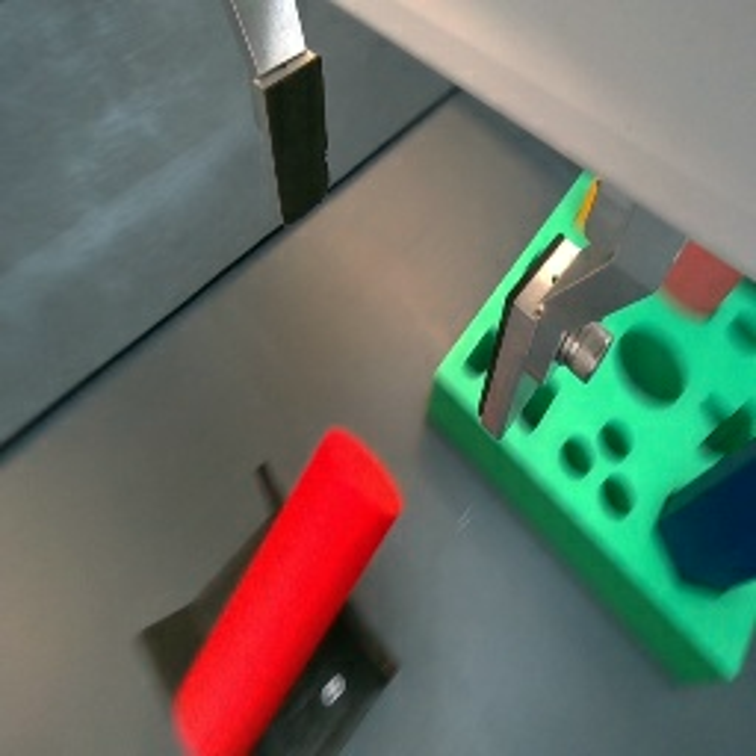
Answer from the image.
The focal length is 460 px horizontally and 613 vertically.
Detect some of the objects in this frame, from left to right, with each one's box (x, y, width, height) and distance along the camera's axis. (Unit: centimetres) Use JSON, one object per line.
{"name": "black plastic holder", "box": [142, 467, 257, 289], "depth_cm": 30.2}
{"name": "red cylinder", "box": [174, 428, 228, 328], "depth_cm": 22.0}
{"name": "green block with holes", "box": [428, 174, 328, 508], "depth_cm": 31.8}
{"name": "dark blue block", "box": [659, 443, 97, 148], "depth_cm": 26.3}
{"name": "red block", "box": [664, 242, 77, 77], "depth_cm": 34.9}

